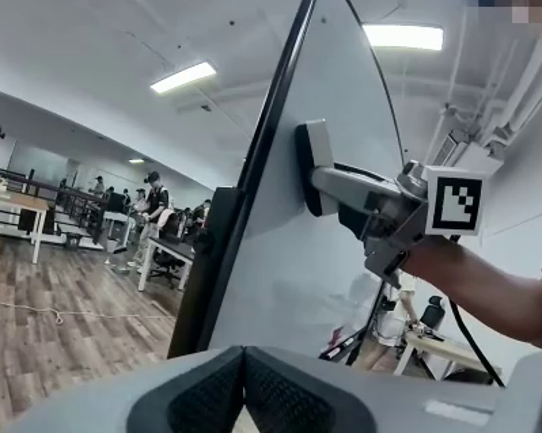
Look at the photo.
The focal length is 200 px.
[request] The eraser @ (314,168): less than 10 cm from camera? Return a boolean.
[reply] false
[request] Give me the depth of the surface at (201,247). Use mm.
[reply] 189 mm
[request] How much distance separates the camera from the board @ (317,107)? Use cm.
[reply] 32.0 cm
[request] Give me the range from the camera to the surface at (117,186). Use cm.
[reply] 389.4 cm
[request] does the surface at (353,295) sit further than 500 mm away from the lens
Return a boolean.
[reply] true
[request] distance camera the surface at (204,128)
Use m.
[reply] 4.362 m
